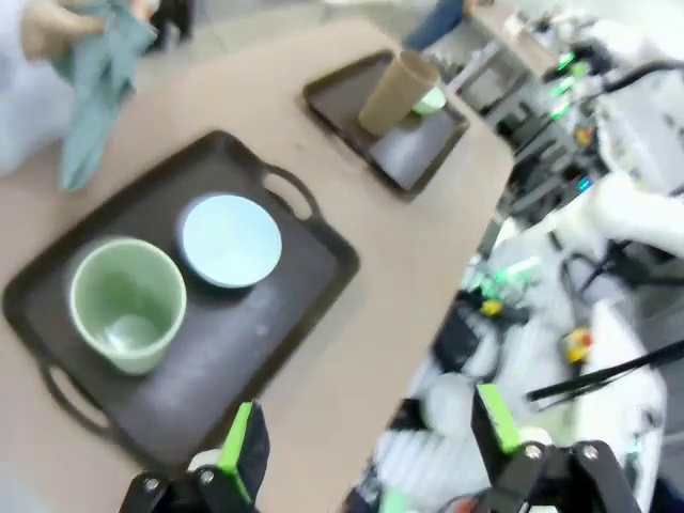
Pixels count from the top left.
Query: How far is the spot at [296, 289] from where the picture was taken? Reply in plain English.
Result: Depth: 498 mm.
Query: What's the z-distance of the spot at [430, 273] from the camera? Reply in plain English.
Result: Looks like 629 mm.
Query: How much further away from here is the spot at [222, 402] than the spot at [232, 484]? Reply in plain English.
Result: Close to 313 mm.
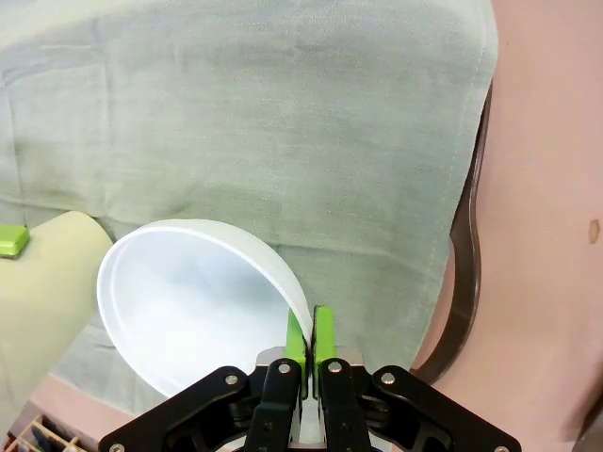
Query: How far is the spot at [171, 306] from where the picture was taken? Reply in plain English.
Result: Depth: 168 mm.
Query: What's the z-distance of the spot at [85, 121] from the camera? Reply in plain English.
Result: Looks like 177 mm.
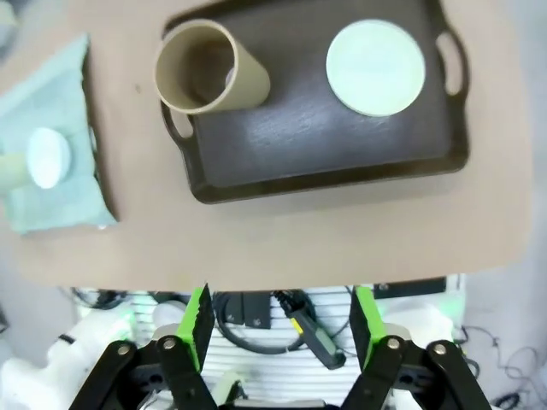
Query: How far is the spot at [406, 111] from where the picture was taken? Reply in plain English.
Result: Depth: 368 mm.
Query: What's the z-distance of the spot at [221, 301] from the camera? Reply in plain English.
Result: Looks like 670 mm.
